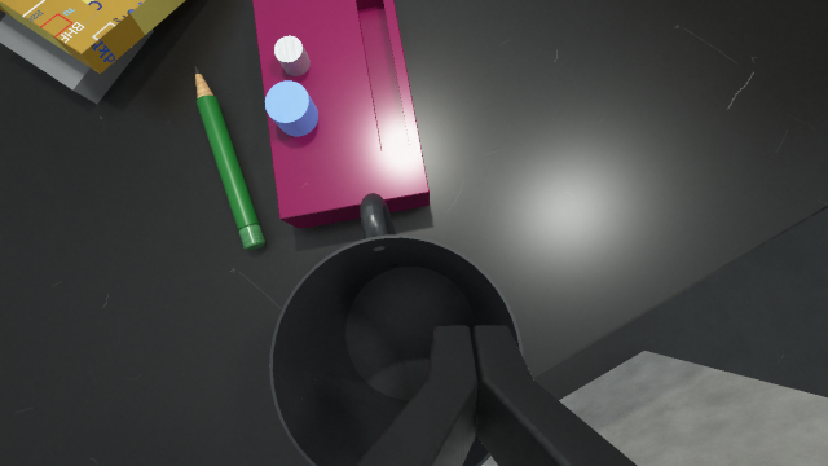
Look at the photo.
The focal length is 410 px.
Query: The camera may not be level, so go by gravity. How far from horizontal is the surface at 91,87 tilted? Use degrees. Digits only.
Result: 90
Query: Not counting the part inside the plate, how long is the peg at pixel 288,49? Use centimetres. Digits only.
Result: 1.5
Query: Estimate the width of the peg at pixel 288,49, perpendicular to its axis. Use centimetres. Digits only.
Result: 1.7
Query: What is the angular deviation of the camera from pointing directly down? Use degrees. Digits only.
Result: 9
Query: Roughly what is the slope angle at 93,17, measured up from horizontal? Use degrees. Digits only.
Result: 12
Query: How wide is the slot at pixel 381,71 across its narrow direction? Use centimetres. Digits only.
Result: 1.7
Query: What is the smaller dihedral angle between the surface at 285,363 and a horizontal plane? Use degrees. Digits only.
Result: 89
